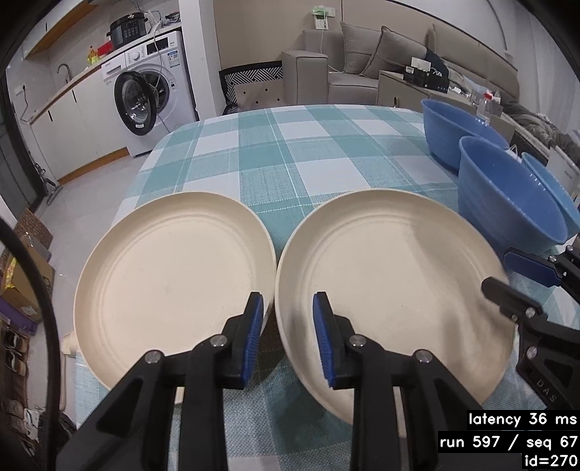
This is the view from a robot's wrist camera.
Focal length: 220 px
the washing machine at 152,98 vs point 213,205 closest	Point 213,205
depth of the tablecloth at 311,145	0.32 m
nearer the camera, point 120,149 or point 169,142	Point 169,142
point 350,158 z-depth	0.29 m
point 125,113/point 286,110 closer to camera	Point 286,110
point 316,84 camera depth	1.01 m
